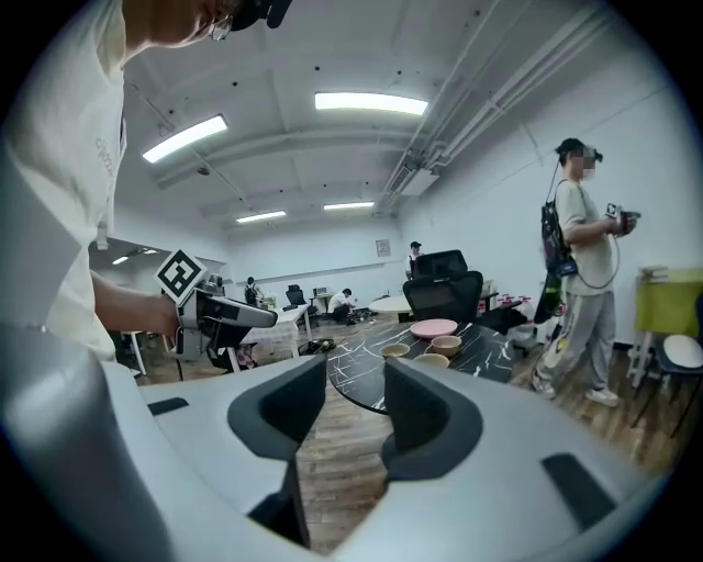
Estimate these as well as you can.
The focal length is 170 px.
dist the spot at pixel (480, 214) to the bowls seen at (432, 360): 2.778 metres
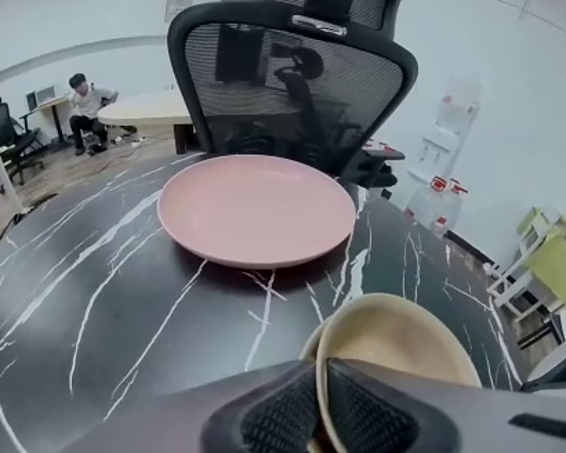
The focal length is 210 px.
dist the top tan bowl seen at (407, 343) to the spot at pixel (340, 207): 0.196 metres
